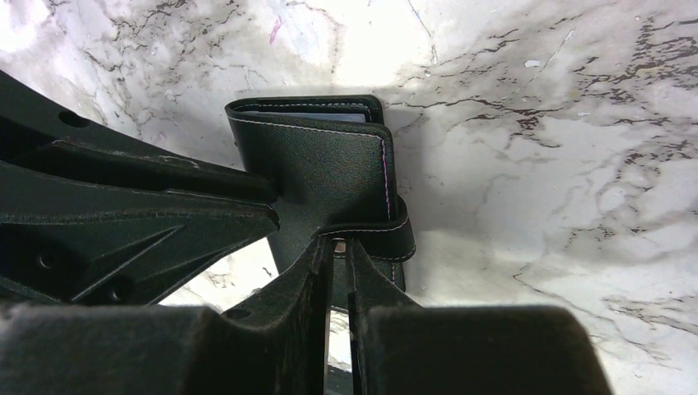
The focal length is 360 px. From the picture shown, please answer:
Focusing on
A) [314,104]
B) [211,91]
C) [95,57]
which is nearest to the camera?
[314,104]

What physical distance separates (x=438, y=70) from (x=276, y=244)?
0.119 meters

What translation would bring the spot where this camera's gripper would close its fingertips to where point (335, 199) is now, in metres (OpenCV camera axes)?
(-0.001, -0.019, 0.000)

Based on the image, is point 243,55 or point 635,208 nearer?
point 635,208

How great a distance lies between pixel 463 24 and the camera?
0.104 meters

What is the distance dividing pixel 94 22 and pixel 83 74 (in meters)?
0.046

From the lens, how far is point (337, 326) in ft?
0.772

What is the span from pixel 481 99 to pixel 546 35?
0.025m

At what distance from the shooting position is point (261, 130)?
0.485 feet

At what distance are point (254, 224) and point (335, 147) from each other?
4.5 centimetres

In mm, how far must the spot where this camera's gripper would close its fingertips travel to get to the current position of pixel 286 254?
51

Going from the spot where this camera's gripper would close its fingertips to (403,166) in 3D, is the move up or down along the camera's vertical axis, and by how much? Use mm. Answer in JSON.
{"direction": "up", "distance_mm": 32}

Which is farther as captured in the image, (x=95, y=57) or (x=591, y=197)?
(x=95, y=57)

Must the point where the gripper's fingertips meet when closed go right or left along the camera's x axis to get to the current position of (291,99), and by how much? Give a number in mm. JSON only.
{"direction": "left", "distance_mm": 19}

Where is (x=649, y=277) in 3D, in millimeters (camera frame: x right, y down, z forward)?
(101, 26, 119)

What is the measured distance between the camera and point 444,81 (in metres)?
0.115

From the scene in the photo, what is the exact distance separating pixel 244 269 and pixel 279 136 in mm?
140

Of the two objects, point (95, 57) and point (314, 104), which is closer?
point (314, 104)

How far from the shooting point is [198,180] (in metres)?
0.144

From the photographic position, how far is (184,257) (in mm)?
147

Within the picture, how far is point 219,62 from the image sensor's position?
0.156m

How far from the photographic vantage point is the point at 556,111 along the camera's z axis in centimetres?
10.5

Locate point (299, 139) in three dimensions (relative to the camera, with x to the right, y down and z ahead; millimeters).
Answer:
(-20, -24, 140)

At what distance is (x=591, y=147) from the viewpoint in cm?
10.6

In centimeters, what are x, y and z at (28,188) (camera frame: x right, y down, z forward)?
(-10.0, -0.3, 10.9)

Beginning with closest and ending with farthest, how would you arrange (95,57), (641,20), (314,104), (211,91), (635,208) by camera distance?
(641,20) → (635,208) → (314,104) → (211,91) → (95,57)

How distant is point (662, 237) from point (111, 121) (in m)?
0.282
